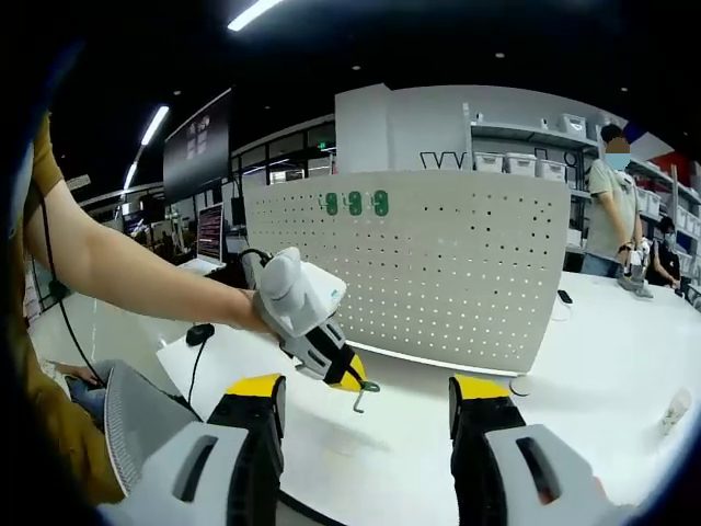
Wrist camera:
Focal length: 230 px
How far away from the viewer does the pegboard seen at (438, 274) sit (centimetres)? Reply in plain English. The range from the camera to the pegboard seen at (438, 274) is 37.9 cm.
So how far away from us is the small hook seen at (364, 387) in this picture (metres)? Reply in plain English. The small hook seen at (364, 387) sits 0.269 m from the camera.
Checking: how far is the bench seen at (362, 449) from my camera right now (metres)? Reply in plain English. Looking through the camera, the bench seen at (362, 449) is about 0.263 m away.
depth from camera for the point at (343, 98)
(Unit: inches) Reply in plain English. Looking through the camera, the point at (343, 98) is about 99.5 in away.
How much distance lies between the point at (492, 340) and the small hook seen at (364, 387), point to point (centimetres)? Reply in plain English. As the crow flies, the point at (492, 340) to the small hook seen at (364, 387) is 25.7 cm.
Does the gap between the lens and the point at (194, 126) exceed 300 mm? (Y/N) Y
